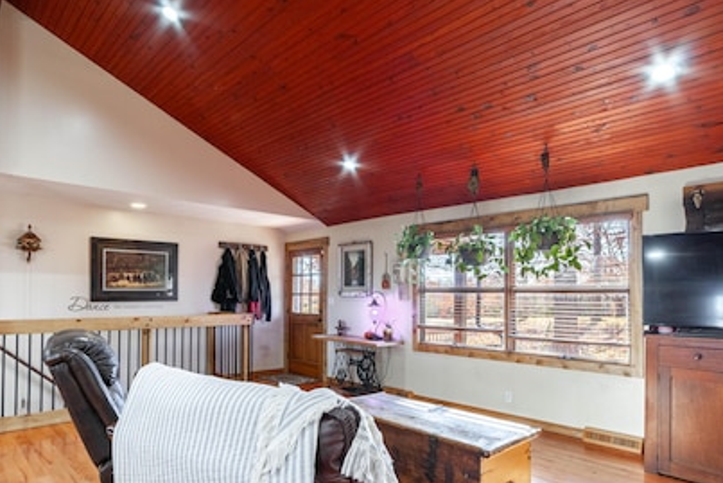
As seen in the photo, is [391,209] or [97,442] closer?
[97,442]

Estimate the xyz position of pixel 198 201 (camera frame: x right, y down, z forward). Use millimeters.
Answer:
(-1859, -428, 5363)

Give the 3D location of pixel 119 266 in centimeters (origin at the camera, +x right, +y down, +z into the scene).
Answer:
(-294, 32, 562)

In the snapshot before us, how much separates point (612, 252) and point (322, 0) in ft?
10.3

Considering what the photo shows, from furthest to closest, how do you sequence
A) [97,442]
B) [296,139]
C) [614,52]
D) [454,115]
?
[296,139] > [454,115] > [614,52] > [97,442]

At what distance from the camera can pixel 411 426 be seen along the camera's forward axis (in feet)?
8.99

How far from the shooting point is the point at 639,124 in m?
3.61

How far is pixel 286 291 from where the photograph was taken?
746cm

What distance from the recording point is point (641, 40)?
2.95m

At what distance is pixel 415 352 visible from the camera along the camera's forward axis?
18.6ft

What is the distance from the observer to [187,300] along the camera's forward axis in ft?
20.4

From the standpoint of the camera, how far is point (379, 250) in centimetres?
615

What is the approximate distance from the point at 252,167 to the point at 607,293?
4.02 metres

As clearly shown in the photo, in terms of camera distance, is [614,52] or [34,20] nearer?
[614,52]

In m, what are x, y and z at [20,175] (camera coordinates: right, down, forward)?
(-3.10, -0.59, 4.25)

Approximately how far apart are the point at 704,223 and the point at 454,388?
9.15 feet

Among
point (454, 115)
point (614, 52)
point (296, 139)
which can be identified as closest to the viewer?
point (614, 52)

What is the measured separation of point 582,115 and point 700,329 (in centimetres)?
175

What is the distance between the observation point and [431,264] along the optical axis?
5.58 m

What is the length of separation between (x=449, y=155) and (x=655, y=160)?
164cm

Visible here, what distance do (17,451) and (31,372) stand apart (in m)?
1.14

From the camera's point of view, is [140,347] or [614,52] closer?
[614,52]

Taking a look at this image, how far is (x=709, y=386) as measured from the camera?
3.28 m
